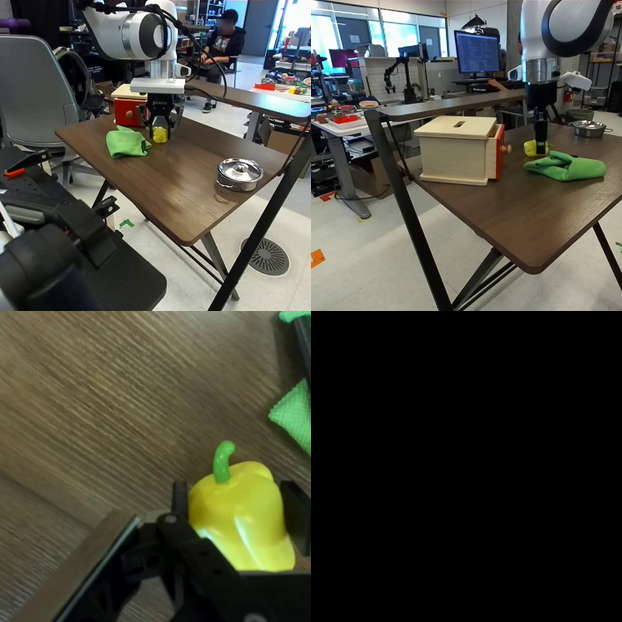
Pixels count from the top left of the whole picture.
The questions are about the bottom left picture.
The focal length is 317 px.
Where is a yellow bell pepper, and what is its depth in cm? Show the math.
Location: (242, 518)
Opposite edges: (205, 476), (295, 558)
Size in the image = sqrt((295 - 205)^2 + (558 - 476)^2) = 122 px
Real size ≈ 6.0 cm
Depth = focal length * real size / size in the image = 317 * 6.0 / 122 = 15.6 cm
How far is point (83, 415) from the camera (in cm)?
17.3
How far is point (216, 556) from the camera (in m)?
0.094
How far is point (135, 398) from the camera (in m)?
0.169
